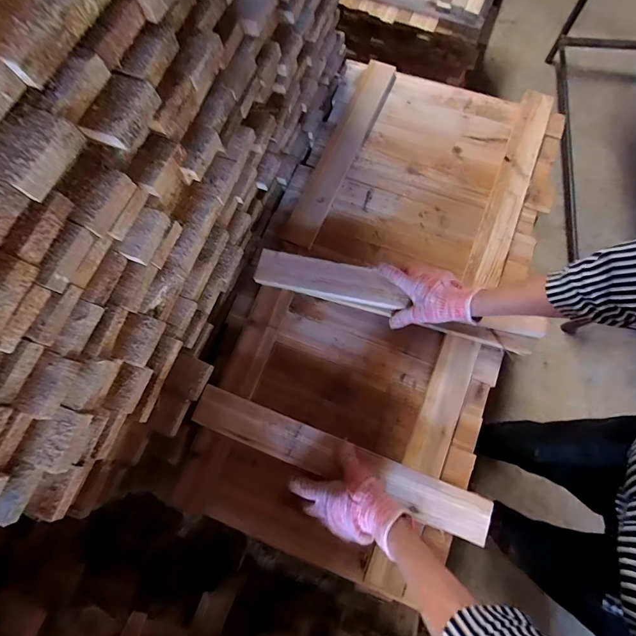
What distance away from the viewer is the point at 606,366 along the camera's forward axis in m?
1.14

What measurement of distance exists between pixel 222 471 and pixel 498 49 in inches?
76.64

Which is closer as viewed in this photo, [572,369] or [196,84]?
[196,84]

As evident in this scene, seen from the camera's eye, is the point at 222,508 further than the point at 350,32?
No

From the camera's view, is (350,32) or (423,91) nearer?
(423,91)

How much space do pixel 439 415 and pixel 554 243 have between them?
121.1 centimetres

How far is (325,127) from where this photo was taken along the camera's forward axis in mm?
792

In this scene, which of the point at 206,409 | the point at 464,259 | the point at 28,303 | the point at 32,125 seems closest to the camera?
the point at 32,125

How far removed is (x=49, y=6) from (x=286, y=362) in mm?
529

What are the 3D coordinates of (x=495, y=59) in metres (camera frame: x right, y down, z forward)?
(0.782, -1.140, 1.538)

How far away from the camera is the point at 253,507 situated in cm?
61.4

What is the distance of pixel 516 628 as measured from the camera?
1.087 ft

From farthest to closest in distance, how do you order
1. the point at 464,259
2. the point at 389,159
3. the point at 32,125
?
the point at 389,159 > the point at 464,259 > the point at 32,125

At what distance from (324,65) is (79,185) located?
1.905ft

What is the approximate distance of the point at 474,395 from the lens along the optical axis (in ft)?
2.08

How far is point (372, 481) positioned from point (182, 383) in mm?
334

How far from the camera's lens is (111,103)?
31.8cm

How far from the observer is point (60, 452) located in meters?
0.40

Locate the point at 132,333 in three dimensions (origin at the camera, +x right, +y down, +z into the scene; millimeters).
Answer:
(-234, 19, 466)

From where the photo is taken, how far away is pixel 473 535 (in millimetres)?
528

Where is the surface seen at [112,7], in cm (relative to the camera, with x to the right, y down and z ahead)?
(-16.7, -25.3, 29.6)

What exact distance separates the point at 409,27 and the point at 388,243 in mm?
874

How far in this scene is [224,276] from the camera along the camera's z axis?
609 millimetres
